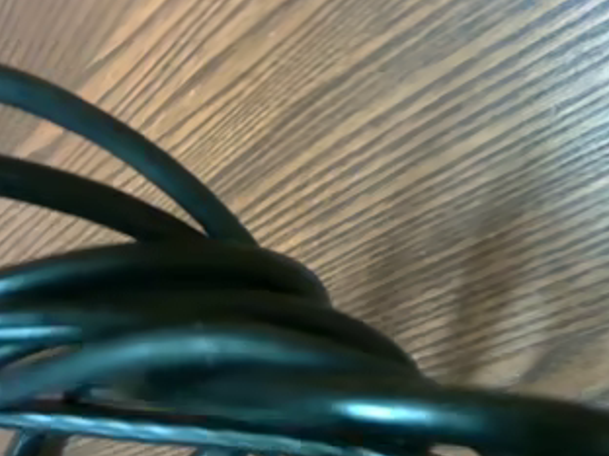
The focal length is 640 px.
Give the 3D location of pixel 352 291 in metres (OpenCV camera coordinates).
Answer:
(0.014, 0.019, 0.184)

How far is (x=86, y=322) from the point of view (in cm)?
8.4

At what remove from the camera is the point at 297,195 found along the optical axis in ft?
0.65

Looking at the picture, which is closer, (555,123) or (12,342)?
(12,342)

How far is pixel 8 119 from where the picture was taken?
31.4 centimetres

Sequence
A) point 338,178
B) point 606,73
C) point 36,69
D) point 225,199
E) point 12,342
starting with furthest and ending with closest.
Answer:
point 36,69 → point 225,199 → point 338,178 → point 606,73 → point 12,342

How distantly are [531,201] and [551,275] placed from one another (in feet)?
0.06

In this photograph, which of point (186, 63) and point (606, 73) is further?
point (186, 63)

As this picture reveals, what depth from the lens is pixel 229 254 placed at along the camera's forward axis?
9.5 cm

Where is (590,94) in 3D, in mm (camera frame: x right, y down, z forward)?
(64, -30, 135)

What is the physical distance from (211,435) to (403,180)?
0.10 meters

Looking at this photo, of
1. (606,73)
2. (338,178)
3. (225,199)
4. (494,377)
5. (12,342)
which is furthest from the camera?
(225,199)

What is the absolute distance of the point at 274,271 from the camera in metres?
0.10

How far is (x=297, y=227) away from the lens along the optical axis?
19.8 centimetres

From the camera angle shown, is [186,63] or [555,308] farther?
[186,63]

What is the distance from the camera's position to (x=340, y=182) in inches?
7.29

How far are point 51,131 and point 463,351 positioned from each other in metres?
0.21

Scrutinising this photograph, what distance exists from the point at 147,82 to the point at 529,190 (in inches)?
6.00

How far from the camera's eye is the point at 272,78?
0.659 feet

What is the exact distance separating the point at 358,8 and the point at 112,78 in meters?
0.12

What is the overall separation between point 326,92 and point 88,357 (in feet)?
0.40

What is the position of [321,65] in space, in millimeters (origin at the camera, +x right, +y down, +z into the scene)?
(6, -47, 187)

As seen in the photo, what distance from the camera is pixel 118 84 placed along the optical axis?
0.836 ft
